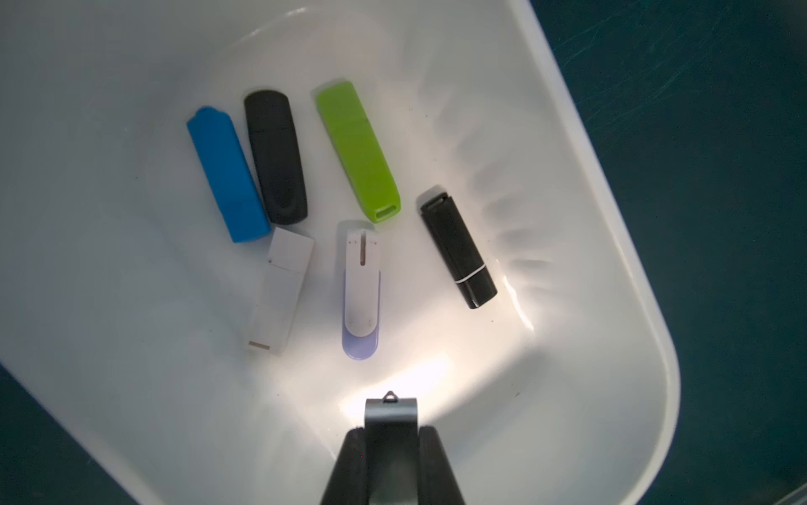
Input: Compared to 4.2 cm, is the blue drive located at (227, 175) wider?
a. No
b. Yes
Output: a.
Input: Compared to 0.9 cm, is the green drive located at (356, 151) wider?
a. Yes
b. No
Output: a.
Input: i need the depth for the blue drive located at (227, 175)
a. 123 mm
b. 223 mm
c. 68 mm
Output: a.
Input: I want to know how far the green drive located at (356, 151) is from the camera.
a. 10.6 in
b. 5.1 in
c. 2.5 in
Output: b.
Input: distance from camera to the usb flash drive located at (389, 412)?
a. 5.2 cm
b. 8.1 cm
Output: b.
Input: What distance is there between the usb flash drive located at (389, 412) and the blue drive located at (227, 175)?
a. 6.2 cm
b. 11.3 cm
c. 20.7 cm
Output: b.
